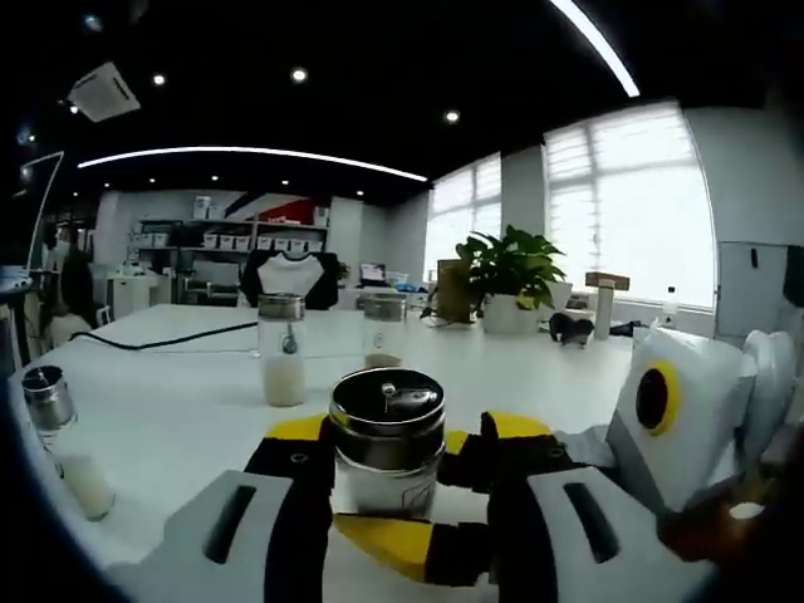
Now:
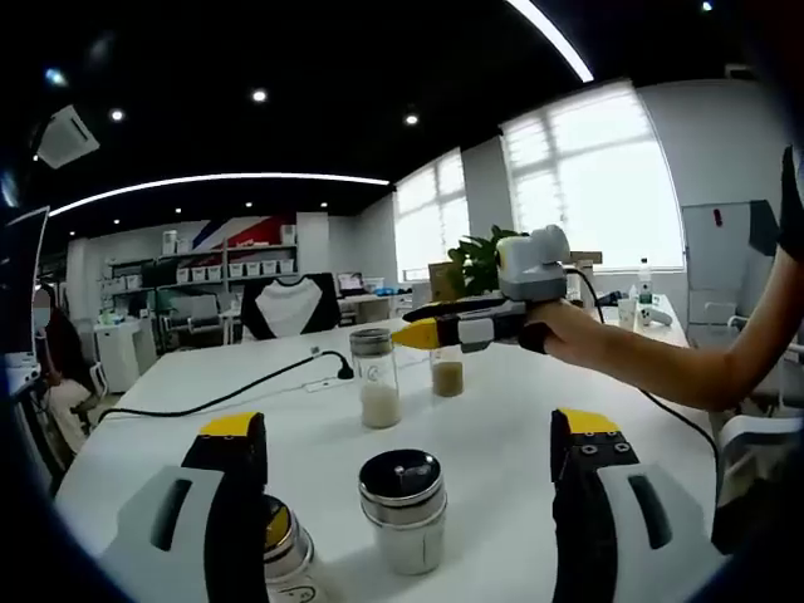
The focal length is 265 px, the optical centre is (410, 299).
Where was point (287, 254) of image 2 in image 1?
[316, 236]
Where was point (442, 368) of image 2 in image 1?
[373, 360]
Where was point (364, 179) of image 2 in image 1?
[402, 172]
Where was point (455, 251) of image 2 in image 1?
[462, 248]
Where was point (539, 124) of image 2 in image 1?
[582, 137]
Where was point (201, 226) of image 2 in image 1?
[236, 197]
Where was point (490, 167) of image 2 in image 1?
[528, 176]
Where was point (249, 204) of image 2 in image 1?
[285, 181]
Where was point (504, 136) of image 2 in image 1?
[546, 145]
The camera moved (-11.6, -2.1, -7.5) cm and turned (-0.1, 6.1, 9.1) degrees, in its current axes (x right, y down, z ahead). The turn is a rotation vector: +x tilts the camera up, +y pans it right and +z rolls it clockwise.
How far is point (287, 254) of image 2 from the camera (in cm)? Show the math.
In image 1: (316, 236)
Lens distortion: too large to triangulate
Depth ≈ 466.0 cm
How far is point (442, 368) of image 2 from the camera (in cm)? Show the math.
In image 1: (373, 360)
Lens distortion: small
Corrected for the turn = (373, 360) rotated by (0.1, -6.1, -9.1) degrees = (354, 368)
Shift in x = 354 - 442 = -88 px
Pixels from centre = 354 - 410 = -56 px
Depth = (focal length × move right - pixels from centre × move ahead) / shift = (265 × (-11.6) - (-56) × (-7.5)) / (-88) = (-3074 - 420) / (-88) = -3494 / (-88) = 39.7 cm
